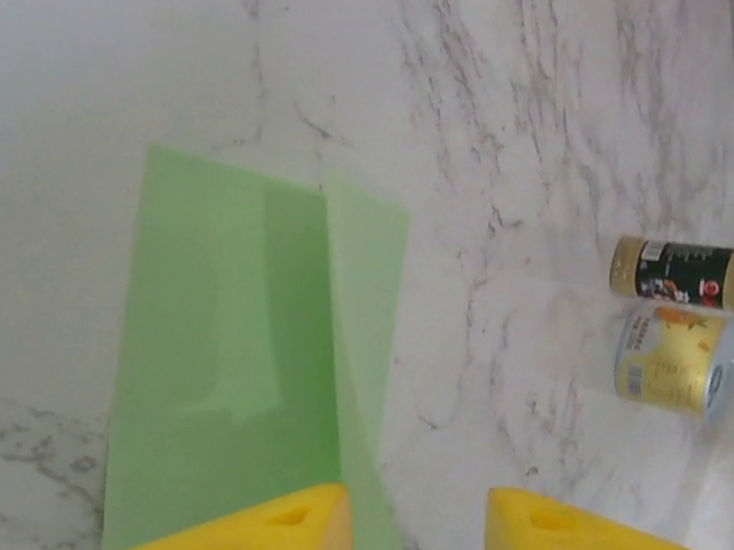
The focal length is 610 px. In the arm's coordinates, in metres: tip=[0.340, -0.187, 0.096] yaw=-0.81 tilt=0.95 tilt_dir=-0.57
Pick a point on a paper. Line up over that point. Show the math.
Paper: pixel (229, 362)
Where the gripper would land: (127, 380)
Error right in the image ≈ 0.028 m
Error up in the image ≈ -0.004 m
Image right, in the arm's axes = (cos(yaw), sin(yaw)) = (cos(-0.81), sin(-0.81)) = (0.689, -0.724)
Image up, in the arm's axes = (-sin(yaw), cos(yaw)) = (0.724, 0.689)
Move = error right × image right + error up × image up = 0.028 × (0.689, -0.724) + (-0.004) × (0.724, 0.689) = (0.016, -0.023) m
New position = tip + move = (0.340, -0.187) + (0.016, -0.023) = (0.356, -0.210) m
Length of the move = √(0.016² + (-0.023)²) = 0.028 m
Lined up before moving (within 0.02 m)? 0.028 ≥ 0.02, so no
